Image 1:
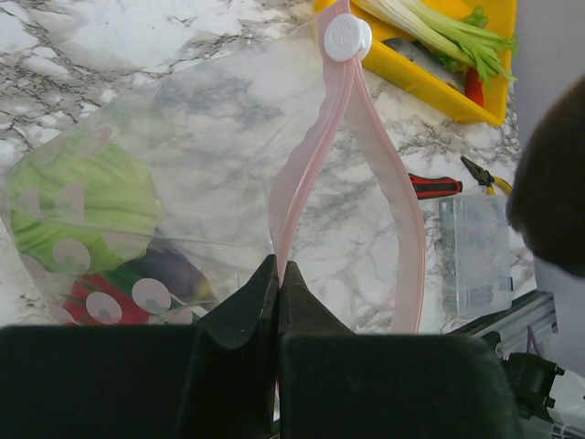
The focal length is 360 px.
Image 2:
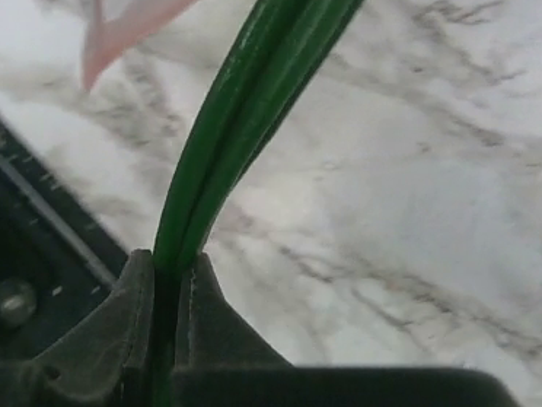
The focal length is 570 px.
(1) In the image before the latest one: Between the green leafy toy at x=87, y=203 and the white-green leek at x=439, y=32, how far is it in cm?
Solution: 55.1 cm.
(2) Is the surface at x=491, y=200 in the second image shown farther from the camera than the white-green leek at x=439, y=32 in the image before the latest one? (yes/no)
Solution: No.
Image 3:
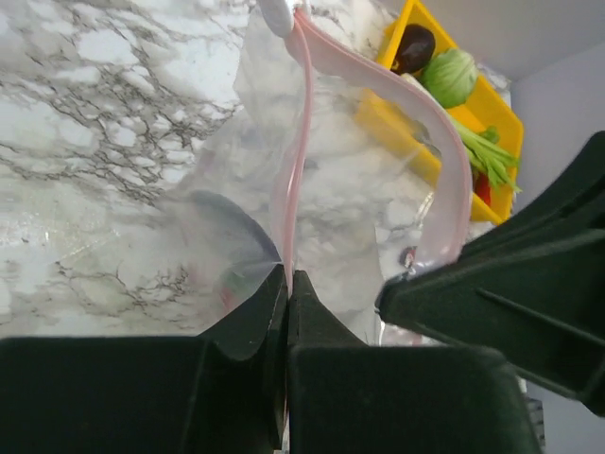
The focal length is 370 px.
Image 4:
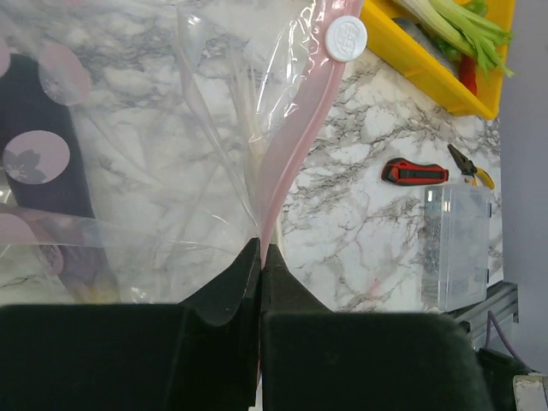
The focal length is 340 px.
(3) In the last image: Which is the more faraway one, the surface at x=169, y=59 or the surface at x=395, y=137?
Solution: The surface at x=395, y=137.
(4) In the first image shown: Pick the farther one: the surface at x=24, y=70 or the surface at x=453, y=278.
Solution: The surface at x=453, y=278.
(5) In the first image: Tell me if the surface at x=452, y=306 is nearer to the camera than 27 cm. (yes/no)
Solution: No.
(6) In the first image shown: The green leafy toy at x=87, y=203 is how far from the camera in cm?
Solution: 27.1 cm.
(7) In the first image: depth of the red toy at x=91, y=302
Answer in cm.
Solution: 28.4 cm.
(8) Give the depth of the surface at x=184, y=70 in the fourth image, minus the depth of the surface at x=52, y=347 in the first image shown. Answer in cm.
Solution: 28.8 cm.
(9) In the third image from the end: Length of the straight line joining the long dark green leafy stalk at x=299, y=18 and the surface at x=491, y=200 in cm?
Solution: 19.4 cm.
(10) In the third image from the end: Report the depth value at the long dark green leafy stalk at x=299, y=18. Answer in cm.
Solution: 10.3 cm.
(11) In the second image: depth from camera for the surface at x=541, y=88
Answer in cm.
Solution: 25.9 cm.
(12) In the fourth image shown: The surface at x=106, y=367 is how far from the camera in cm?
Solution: 3.0 cm.
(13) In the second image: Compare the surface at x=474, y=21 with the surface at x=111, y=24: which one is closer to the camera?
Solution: The surface at x=474, y=21.
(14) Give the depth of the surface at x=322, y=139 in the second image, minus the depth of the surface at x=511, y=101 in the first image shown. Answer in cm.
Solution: -44.2 cm.
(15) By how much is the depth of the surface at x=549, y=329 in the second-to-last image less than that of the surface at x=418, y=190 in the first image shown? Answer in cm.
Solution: 41.0 cm.
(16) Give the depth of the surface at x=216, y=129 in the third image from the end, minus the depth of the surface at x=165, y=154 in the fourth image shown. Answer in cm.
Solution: -20.4 cm.
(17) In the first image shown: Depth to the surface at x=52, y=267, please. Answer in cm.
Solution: 28.0 cm.
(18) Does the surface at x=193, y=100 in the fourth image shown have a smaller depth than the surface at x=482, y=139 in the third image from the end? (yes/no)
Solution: No.
